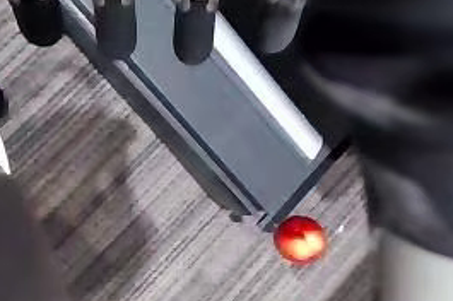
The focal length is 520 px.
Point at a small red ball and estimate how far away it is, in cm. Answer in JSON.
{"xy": [298, 241], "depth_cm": 61.5}
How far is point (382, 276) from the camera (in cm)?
9.2
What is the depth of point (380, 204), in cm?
7.9
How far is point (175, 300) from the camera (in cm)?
64.6
